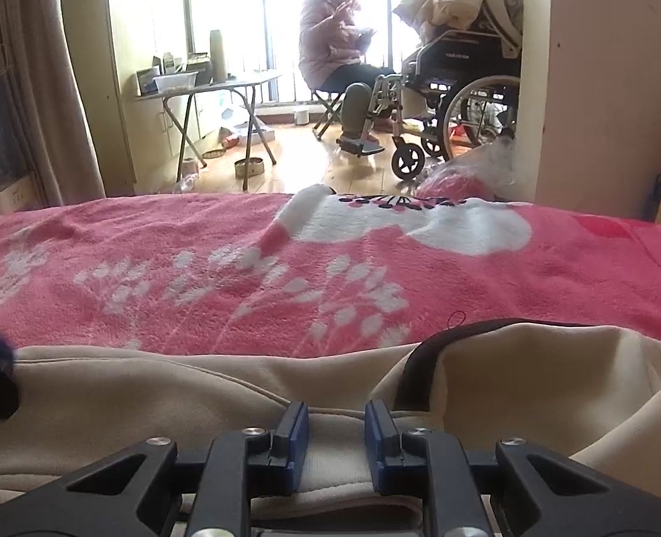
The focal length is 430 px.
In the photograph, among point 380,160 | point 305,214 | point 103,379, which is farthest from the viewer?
point 380,160

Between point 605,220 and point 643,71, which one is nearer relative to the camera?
point 605,220

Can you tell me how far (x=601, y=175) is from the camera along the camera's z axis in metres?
1.12

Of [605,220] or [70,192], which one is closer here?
[605,220]

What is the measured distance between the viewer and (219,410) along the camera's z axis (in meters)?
0.14

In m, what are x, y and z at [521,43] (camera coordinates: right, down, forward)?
(0.643, -0.791, 1.255)

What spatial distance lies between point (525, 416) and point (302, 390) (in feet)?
0.27

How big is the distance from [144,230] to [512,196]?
4.318ft

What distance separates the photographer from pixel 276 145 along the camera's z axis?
8.047ft

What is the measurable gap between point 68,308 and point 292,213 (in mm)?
167

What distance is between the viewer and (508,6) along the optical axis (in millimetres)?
1205

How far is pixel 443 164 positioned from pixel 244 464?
1623 millimetres

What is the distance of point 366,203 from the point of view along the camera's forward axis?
331mm

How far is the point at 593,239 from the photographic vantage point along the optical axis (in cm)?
28.5

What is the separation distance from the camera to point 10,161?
1.17 meters

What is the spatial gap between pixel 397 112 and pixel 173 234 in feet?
5.40

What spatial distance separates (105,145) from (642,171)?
1.95m

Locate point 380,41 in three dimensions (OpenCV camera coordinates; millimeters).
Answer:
(302, -1438, 2471)

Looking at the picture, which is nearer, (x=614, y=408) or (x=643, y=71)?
(x=614, y=408)

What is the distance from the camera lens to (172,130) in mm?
1972

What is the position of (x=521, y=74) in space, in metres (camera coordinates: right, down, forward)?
(0.636, -0.673, 1.275)

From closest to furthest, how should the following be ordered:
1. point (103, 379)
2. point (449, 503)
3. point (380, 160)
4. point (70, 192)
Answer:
point (449, 503), point (103, 379), point (70, 192), point (380, 160)

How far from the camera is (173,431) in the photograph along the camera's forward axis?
0.13 meters
